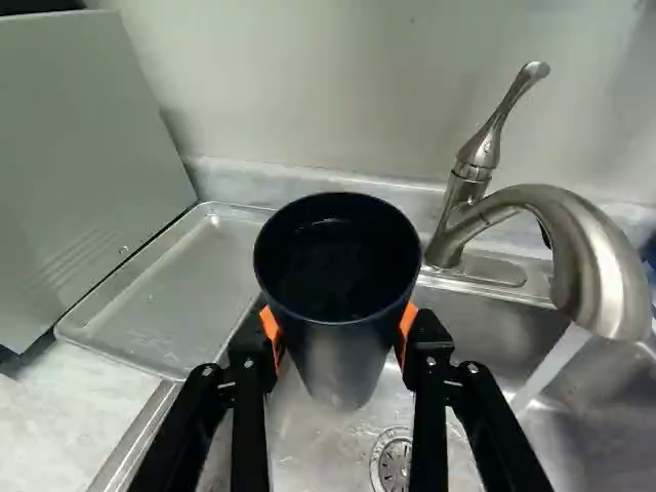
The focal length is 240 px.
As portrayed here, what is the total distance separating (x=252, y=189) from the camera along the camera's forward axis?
0.496 meters

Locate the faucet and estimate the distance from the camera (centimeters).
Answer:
(584, 247), 14.9 centimeters

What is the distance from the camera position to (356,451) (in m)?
0.405

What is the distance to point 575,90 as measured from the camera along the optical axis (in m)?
0.303

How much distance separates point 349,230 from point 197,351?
0.275 m

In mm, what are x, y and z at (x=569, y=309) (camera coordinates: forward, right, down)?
(145, 140, 32)

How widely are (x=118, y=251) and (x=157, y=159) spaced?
0.161m

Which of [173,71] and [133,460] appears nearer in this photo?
[133,460]

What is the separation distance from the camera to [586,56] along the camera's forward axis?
0.278m

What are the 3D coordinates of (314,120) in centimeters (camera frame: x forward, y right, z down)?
(40.9, -3.8, -22.7)

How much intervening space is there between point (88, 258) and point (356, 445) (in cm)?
49.3

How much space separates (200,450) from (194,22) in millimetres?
520

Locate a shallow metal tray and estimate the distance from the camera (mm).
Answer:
[169, 292], 374 mm

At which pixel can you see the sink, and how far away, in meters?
(309, 451), 0.402 meters

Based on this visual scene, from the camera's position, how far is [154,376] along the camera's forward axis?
0.924ft

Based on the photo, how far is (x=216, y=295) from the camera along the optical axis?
1.207ft

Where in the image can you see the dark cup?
(343,354)

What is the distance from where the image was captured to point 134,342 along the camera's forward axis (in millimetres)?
312

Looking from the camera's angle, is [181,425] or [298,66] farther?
[298,66]

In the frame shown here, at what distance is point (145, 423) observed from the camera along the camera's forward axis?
247mm
